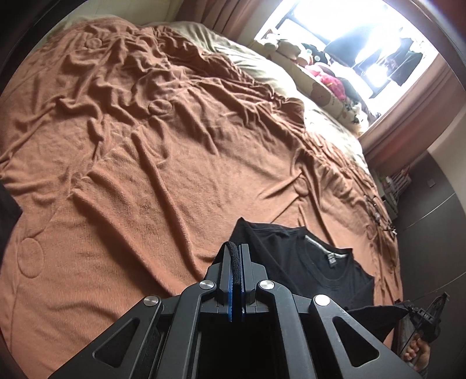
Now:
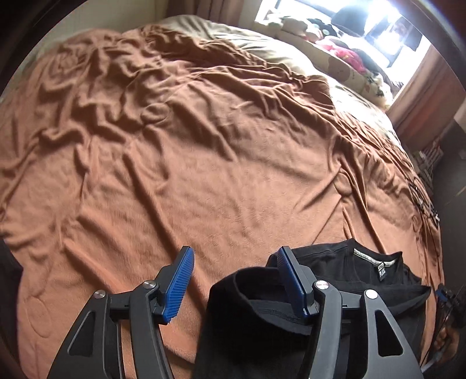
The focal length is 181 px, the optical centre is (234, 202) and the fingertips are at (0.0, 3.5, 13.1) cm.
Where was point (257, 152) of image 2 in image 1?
[234, 152]
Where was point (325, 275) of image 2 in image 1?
[279, 248]
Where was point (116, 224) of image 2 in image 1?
[123, 182]
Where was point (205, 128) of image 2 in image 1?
[198, 127]
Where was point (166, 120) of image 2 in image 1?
[168, 115]
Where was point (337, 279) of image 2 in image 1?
[290, 253]
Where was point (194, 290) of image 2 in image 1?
[180, 237]
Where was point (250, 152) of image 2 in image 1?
[229, 150]
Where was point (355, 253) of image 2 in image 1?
[307, 239]
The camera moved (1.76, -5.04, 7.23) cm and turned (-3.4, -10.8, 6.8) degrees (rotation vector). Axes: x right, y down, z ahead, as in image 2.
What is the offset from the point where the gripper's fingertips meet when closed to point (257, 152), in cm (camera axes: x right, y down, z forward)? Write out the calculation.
Match in image 1: (234, 152)
Lens distortion: too large to triangulate
Depth ~ 29.0 cm
Right of the camera ~ 3.9 cm
Down from the camera ~ -8.2 cm
Offset = (right, down, depth) - fingertips = (3.9, -8.2, 29.0) - (0.0, 3.5, 13.1) = (3.9, -11.7, 15.9) cm
If I closed now, would that point be between the fingertips? no
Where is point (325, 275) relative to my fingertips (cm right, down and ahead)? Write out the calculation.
Match in image 1: (279, 248)
Lens distortion: too large to triangulate
Depth ~ 20.3 cm
Right of the camera ~ 12.0 cm
Down from the camera ~ 9.7 cm
Offset = (right, down, depth) - fingertips = (12.0, 9.7, 20.3) - (0.0, 3.5, 13.1) = (12.0, 6.2, 7.2) cm
If I closed now, would that point be between the fingertips? no
